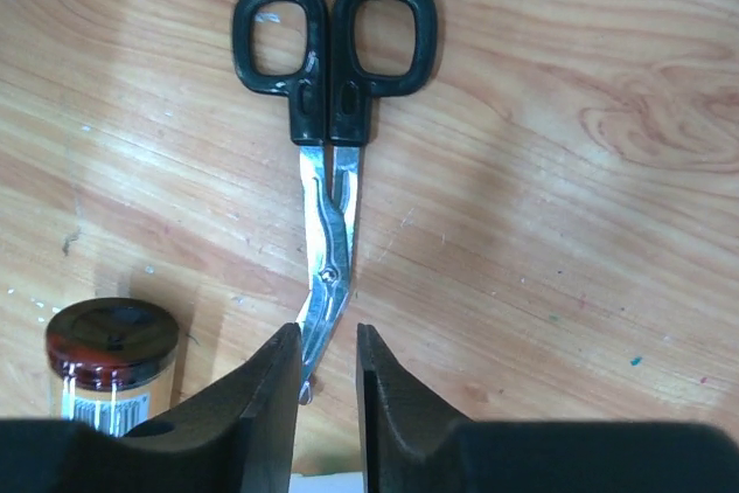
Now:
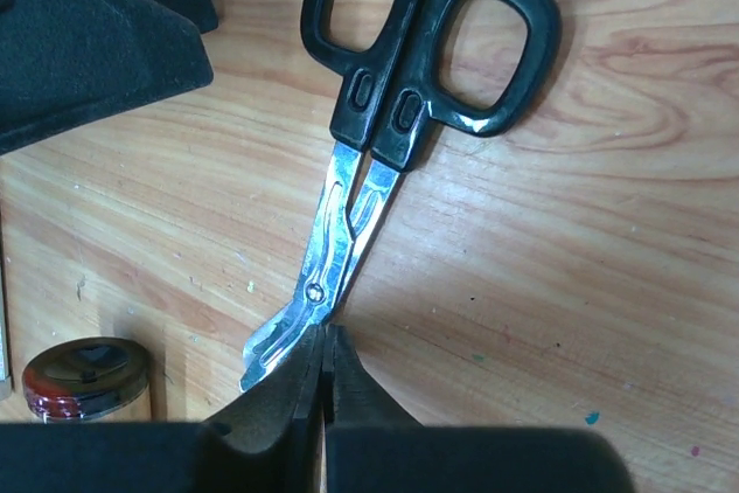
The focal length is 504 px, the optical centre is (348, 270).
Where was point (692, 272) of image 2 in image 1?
[731, 261]
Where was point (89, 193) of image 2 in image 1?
[106, 138]
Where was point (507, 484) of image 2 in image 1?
on the gripper
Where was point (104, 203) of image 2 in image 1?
[129, 152]
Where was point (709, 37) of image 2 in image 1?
out of view
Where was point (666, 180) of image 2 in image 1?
[730, 197]
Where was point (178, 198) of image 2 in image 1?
[246, 158]
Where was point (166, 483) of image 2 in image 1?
on the gripper
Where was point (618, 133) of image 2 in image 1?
[705, 159]
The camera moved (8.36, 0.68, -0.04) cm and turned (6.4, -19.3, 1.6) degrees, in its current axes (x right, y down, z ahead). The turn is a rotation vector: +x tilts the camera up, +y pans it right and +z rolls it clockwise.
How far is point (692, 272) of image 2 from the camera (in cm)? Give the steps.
Same point in image 1: (731, 261)
Lens distortion: small
Without the rotation = (731, 261) rotated by (-6.4, 19.3, -1.6) degrees = (1113, 308)
Parallax in x = 1113 - 692 = 421 px
Pixels from centre = 1113 - 348 = 765 px
Depth = (focal length · move right - pixels from centre · move ahead) / parallax = (504 · 8.36 - 765 · (-0.04)) / 421 = (4213.44 - (-30.6)) / 421 = 4244.04 / 421 = 10.1 cm
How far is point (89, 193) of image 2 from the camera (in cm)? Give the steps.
Same point in image 1: (106, 138)
Lens distortion: small
Without the rotation = (106, 138) rotated by (-6.4, 19.3, -1.6) degrees = (292, 210)
Parallax in x = 292 - 89 = 203 px
Pixels from centre = 292 - 348 = -56 px
Depth = (focal length · move right - pixels from centre · move ahead) / parallax = (504 · 8.36 - (-56) · (-0.04)) / 203 = (4213.44 - 2.24) / 203 = 4211.2 / 203 = 20.7 cm
